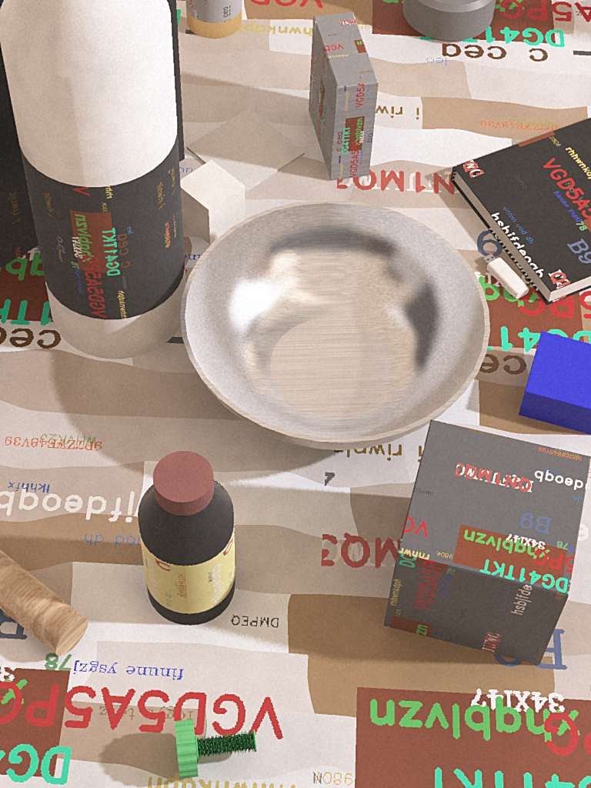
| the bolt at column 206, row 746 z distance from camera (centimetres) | 69.4 |
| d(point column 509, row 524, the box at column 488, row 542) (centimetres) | 1.6 |
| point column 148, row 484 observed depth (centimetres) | 80.5 |
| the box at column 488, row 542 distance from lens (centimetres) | 69.3 |
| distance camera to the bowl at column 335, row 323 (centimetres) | 87.4 |
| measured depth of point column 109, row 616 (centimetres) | 75.5 |
